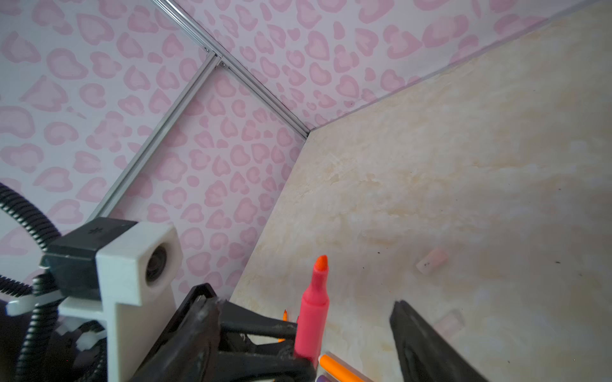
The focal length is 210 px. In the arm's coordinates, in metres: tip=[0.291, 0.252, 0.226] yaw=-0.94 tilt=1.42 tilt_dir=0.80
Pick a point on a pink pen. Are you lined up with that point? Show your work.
Pink pen: pixel (312, 324)
Where the gripper would land if lowered straight down: below the image
Offset right in the image ≈ -0.014 m
Offset up in the image ≈ 0.006 m
Image right, in the arm's axes = (cos(yaw), sin(yaw)) = (cos(-0.94), sin(-0.94)) = (0.590, -0.808)
Image up, in the arm's axes = (-sin(yaw), cos(yaw)) = (0.808, 0.590)
Move = offset right × image right + offset up × image up = -0.014 × (0.590, -0.808) + 0.006 × (0.808, 0.590) = (-0.003, 0.015) m
New position = tip + move = (0.291, 0.252) + (-0.003, 0.015) = (0.288, 0.267) m
Length of the move = √((-0.003)² + 0.015²) = 0.015 m
Lined up (within 0.02 m)? 0.015 < 0.02, so yes
